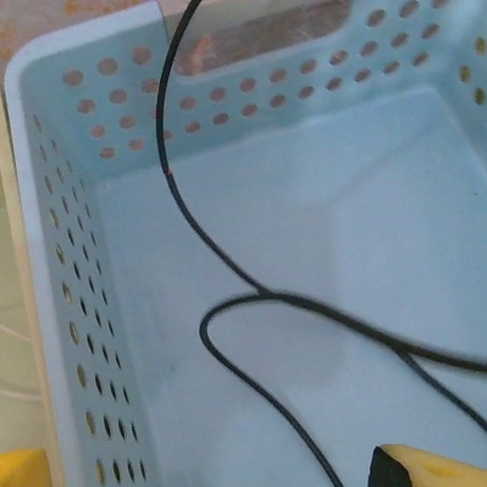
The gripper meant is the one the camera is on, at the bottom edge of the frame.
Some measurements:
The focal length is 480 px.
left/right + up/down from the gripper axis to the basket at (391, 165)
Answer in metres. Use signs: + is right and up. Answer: 0.093, 0.026
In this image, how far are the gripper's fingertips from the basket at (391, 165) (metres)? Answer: 0.200
